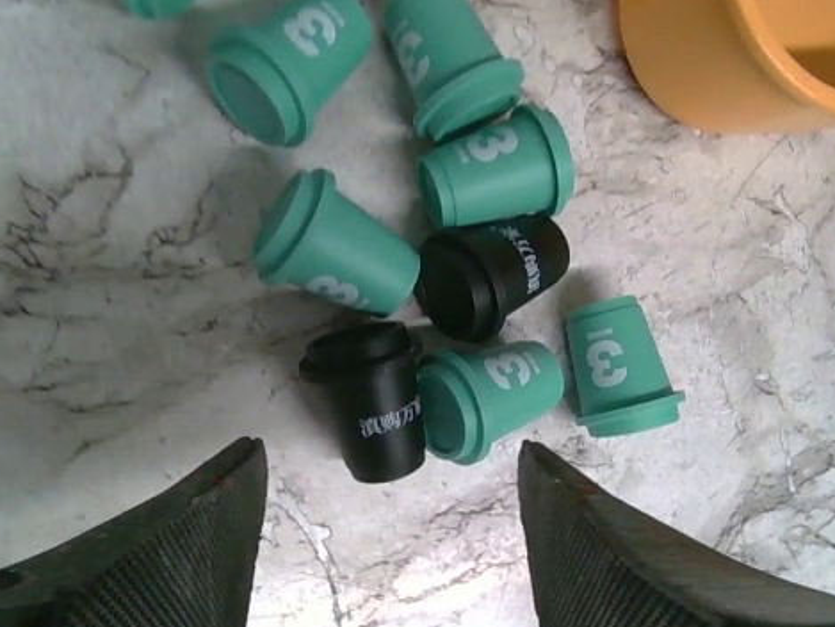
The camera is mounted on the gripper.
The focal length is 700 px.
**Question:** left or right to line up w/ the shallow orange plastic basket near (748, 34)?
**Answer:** right

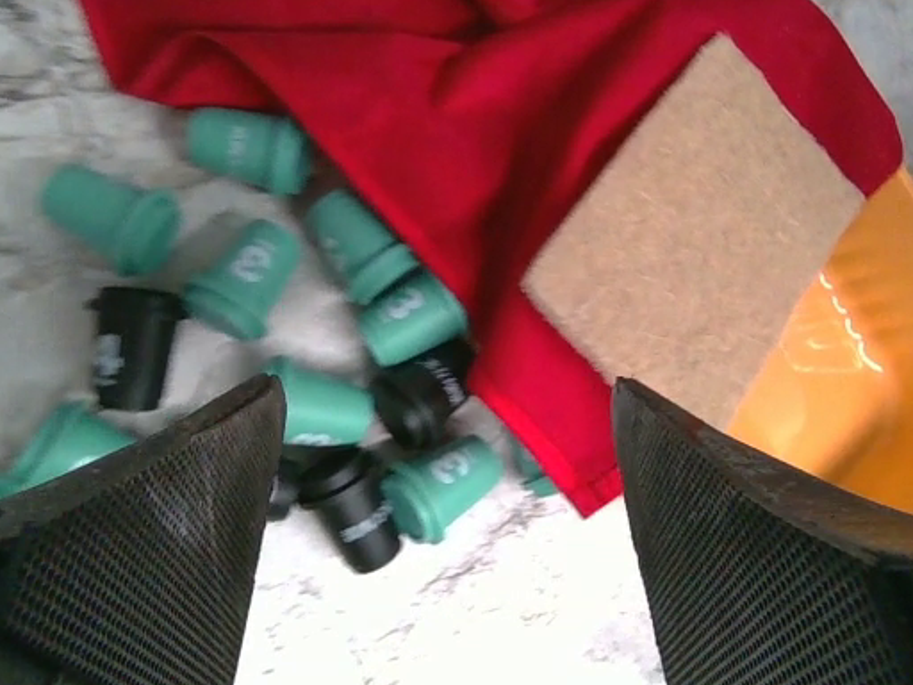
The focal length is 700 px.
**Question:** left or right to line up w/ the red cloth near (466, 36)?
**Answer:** right

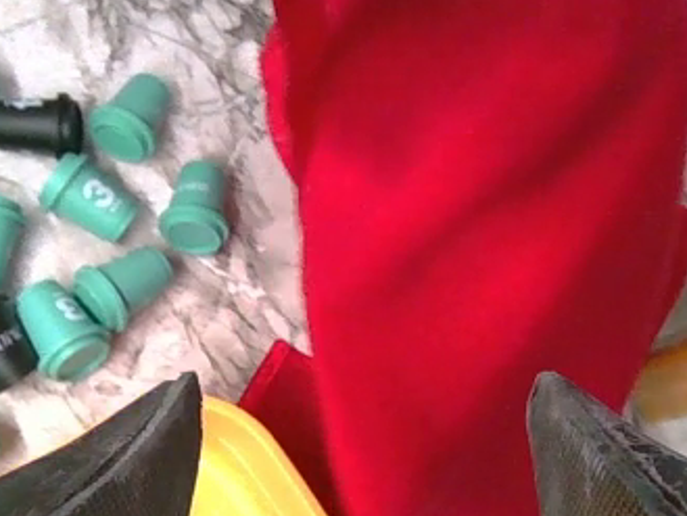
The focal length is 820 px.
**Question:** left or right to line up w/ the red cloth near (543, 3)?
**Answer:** right

